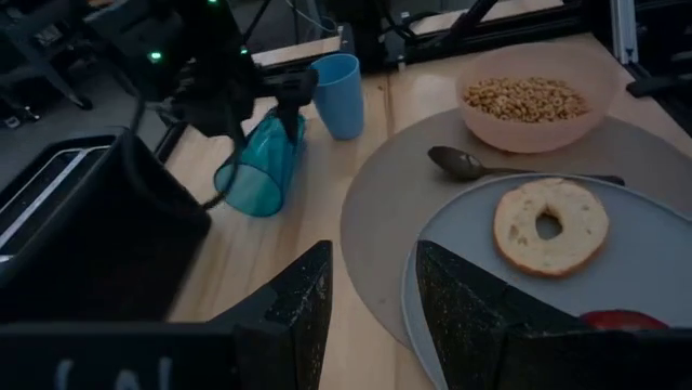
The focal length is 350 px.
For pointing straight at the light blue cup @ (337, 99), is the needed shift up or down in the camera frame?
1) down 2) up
2
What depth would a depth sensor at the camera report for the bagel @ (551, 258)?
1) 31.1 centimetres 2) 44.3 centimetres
1
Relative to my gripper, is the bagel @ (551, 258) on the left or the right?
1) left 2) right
2
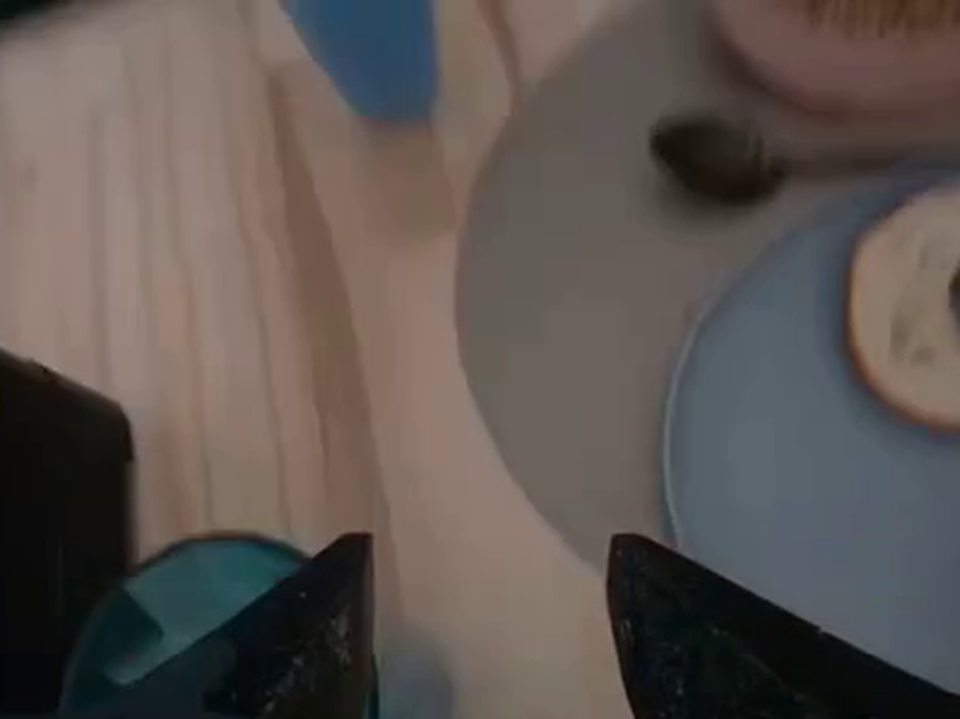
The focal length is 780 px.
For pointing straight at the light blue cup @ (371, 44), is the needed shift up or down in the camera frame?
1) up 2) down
1
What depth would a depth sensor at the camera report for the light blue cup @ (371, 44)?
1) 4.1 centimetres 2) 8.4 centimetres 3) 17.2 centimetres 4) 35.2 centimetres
4
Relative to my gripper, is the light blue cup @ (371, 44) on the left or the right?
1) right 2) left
2
